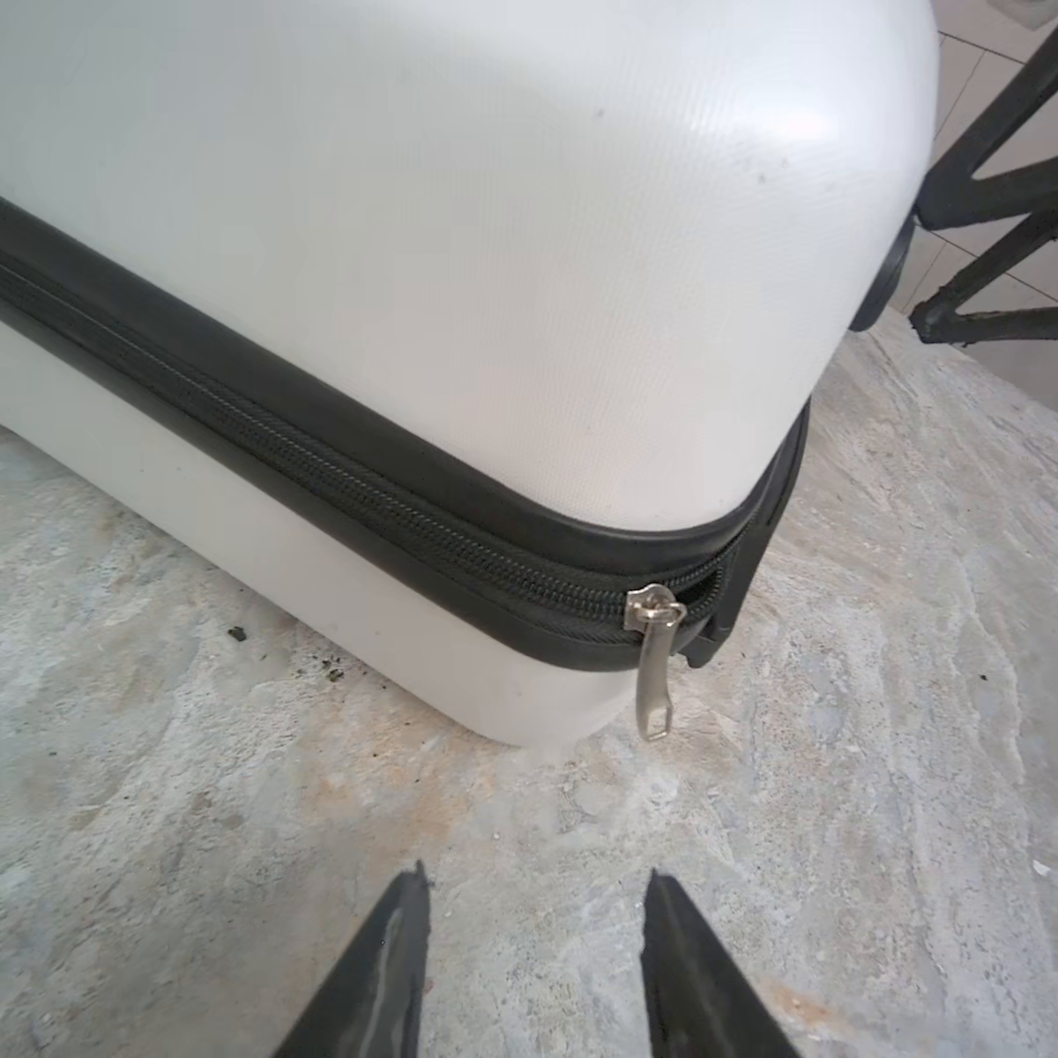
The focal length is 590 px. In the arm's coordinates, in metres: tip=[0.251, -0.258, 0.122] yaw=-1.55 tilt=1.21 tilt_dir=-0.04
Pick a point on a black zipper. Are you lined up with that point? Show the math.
Black zipper: pixel (266, 430)
Where the gripper would land if lowered vertically: (471, 1015)
Gap right in the image: about -0.064 m
Gap up in the image: about 0.088 m
Image right, in the arm's axes = (cos(yaw), sin(yaw)) = (cos(-1.55), sin(-1.55)) = (0.021, -1.000)
Image up, in the arm's axes = (-sin(yaw), cos(yaw)) = (1.000, 0.021)
Move = gap right * image right + gap up * image up = -0.064 * (0.021, -1.000) + 0.088 * (1.000, 0.021) = (0.087, 0.066) m
New position = tip + move = (0.251, -0.258) + (0.087, 0.066) = (0.338, -0.192) m
Length of the move = sqrt(0.087^2 + 0.066^2) = 0.109 m
Lined up (within 0.02 m)? 0.109 >= 0.02, so no
